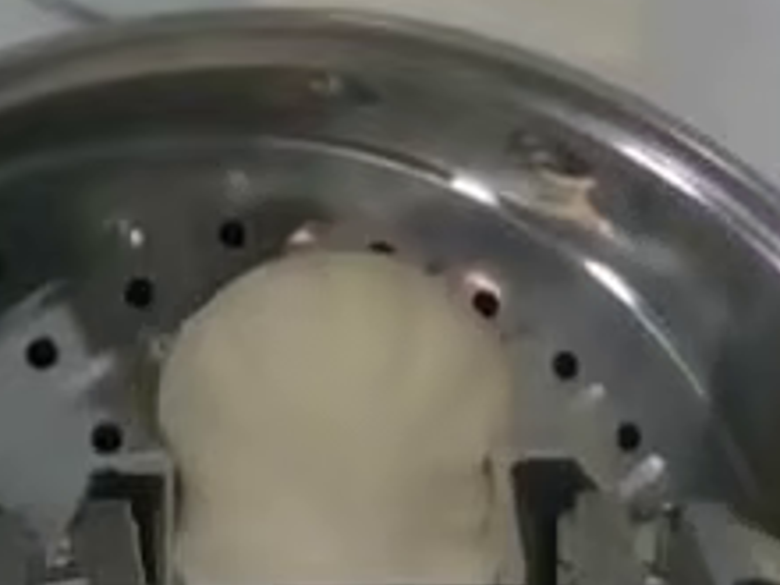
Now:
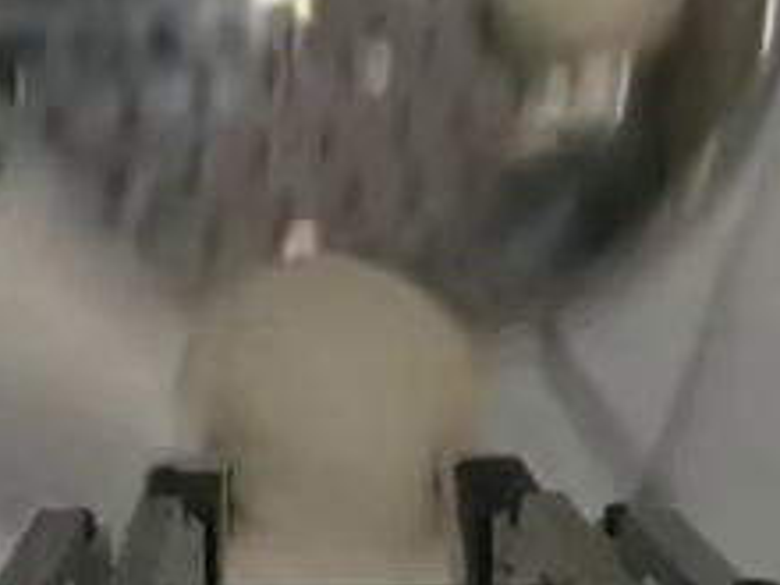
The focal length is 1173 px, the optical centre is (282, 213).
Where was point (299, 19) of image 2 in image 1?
out of view
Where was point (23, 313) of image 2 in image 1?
out of view
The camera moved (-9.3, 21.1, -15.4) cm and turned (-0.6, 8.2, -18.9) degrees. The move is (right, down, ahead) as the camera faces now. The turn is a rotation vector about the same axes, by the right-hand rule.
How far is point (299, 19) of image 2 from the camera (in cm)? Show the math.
Match in image 1: out of view, so can't triangulate
Depth ≈ 38.9 cm
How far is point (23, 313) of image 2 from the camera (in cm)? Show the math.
Match in image 1: out of view, so can't triangulate
Depth ≈ 30.2 cm
